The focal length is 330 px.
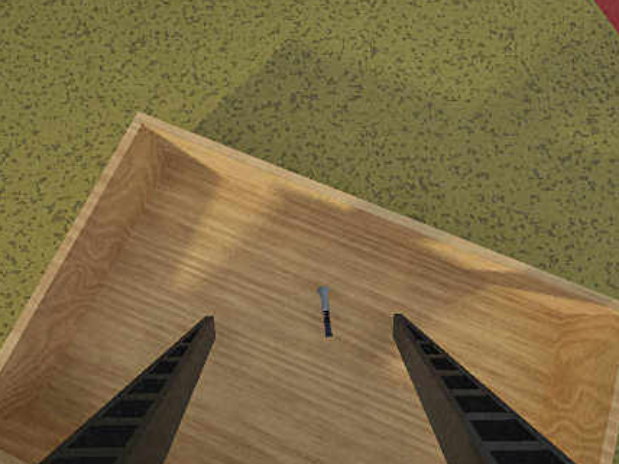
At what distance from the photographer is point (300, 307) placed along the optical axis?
0.579 ft

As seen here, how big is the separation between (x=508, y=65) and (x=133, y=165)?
23.5 cm

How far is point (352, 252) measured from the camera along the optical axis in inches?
7.23

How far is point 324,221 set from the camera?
18.7 centimetres

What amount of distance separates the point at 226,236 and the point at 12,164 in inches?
5.35

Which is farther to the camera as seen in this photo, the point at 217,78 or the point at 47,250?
the point at 217,78

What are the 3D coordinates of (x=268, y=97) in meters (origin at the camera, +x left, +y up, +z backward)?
(0.026, 0.084, -0.207)

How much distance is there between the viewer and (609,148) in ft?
0.67

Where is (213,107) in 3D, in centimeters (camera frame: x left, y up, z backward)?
(6.0, 7.7, -20.5)

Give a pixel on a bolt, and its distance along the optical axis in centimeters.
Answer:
[326,310], 17.1 centimeters

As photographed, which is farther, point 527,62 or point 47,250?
point 527,62

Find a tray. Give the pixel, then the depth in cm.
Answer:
(272, 349), 17.1 cm

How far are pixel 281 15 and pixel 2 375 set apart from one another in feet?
0.81

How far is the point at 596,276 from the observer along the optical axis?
0.19 metres

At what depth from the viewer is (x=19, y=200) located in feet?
0.62

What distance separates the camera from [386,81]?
0.21 meters

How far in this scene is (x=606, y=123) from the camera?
208 millimetres

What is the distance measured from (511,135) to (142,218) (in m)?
0.23
